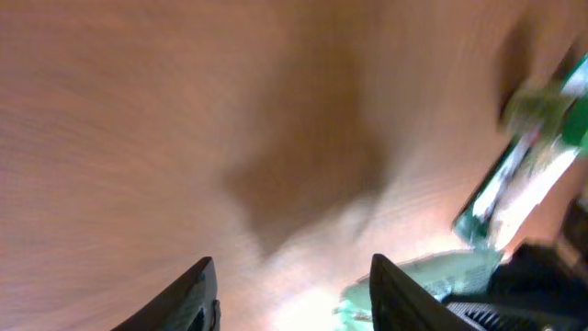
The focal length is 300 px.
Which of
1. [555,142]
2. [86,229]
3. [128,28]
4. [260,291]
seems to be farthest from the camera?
[555,142]

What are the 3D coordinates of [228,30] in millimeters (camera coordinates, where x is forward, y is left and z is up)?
(163, 37, 74)

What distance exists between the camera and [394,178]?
0.291m

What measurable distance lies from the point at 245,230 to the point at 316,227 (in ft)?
0.221

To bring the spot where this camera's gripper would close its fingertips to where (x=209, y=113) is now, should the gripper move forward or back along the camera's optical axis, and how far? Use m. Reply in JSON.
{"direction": "forward", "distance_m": 0.079}

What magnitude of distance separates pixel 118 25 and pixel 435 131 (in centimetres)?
27.6

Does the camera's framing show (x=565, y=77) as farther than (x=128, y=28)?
Yes

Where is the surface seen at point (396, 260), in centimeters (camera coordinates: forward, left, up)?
(35.4, -12.0, -11.2)

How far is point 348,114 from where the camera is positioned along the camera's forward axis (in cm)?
23.0

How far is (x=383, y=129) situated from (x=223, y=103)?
143 millimetres

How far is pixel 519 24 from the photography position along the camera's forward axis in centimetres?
30.6

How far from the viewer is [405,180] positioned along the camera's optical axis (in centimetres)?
30.2

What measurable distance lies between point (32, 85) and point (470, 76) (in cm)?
33.8

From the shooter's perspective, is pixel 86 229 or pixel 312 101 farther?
pixel 312 101

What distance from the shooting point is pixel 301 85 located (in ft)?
0.653

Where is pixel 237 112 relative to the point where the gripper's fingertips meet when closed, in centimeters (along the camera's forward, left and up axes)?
(8.8, 3.5, 6.6)

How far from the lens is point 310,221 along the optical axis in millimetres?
252

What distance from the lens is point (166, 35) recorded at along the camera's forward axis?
0.487ft

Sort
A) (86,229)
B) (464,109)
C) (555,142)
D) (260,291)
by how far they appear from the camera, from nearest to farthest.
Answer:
(86,229), (260,291), (464,109), (555,142)

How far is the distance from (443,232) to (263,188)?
11.42 inches

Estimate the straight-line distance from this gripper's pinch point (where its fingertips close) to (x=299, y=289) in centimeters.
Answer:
20.0

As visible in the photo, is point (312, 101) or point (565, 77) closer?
point (312, 101)

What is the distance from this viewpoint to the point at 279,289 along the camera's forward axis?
26.4 cm

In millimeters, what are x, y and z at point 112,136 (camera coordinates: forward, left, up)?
(152, 94, 15)

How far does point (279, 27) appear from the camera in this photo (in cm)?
17.7

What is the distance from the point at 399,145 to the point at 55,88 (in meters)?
0.250

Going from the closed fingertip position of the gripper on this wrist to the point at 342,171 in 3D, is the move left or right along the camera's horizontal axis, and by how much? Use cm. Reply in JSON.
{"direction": "right", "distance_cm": 4.0}
